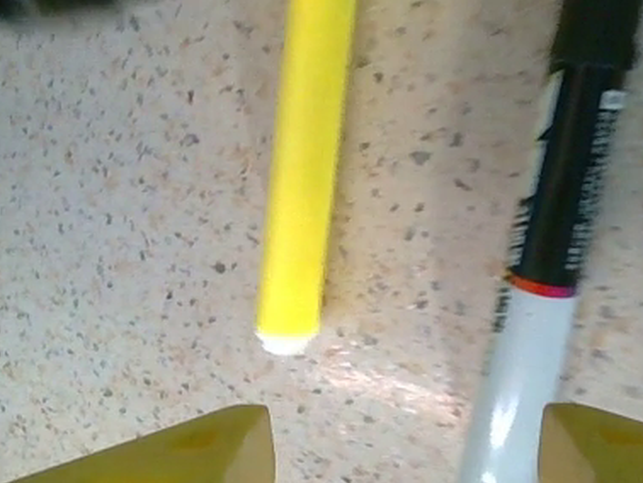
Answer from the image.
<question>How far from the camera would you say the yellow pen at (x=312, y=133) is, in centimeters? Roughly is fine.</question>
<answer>15 centimeters</answer>
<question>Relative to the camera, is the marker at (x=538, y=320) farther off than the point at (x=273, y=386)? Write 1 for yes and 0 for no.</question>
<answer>0</answer>
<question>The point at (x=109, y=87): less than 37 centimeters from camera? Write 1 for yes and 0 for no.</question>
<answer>1</answer>
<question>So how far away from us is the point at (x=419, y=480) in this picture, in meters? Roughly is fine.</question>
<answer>0.17 meters</answer>
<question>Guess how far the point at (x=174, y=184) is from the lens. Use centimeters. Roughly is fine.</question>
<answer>20 centimeters</answer>
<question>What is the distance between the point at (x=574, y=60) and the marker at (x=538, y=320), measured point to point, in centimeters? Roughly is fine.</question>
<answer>5 centimeters</answer>
